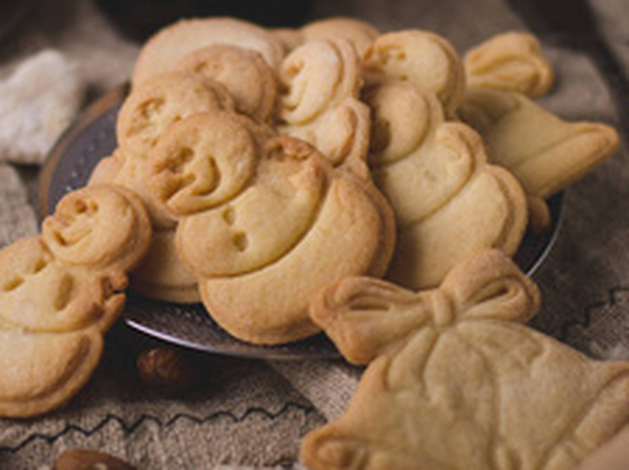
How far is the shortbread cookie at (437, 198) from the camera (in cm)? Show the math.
Edges: (412, 84), (412, 290)
True size ≈ 5.3 cm
Size in pixels = 290 - 84 = 206 px
Focal length ≈ 1620 px
Depth = focal length · true size / size in pixels = 1620 · 5.3 / 206 = 41.7 cm
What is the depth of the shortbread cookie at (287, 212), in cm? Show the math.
Edges: (152, 147), (319, 332)
True size ≈ 6.2 cm
Size in pixels = √((319 - 152)² + (332 - 147)²) = 249 px
Depth = focal length · true size / size in pixels = 1620 · 6.2 / 249 = 40.3 cm
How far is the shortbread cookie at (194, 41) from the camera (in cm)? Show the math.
Edges: (134, 65), (284, 47)
True size ≈ 4.3 cm
Size in pixels = √((284 - 134)² + (65 - 47)²) = 151 px
Depth = focal length · true size / size in pixels = 1620 · 4.3 / 151 = 46.1 cm
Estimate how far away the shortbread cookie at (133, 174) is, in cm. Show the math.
Edges: (191, 72), (150, 297)
True size ≈ 6.0 cm
Size in pixels = √((191 - 150)² + (297 - 72)²) = 229 px
Depth = focal length · true size / size in pixels = 1620 · 6.0 / 229 = 42.4 cm
